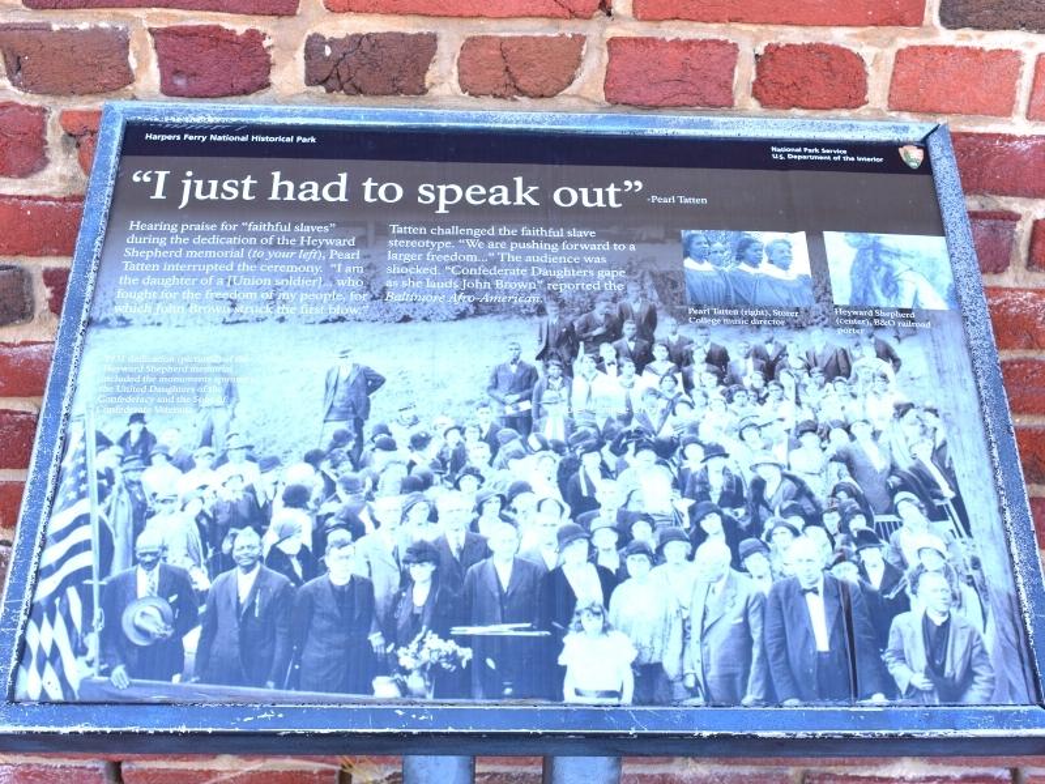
(1) The red brick near 670,72 — how long is it in m? Reply in plain English.
Solution: My estimate is 0.20 metres.
(2) At what distance from the camera does the red brick near 670,72 appear in m? Reply in plain English.
Solution: Roughly 2.69 metres from the viewpoint.
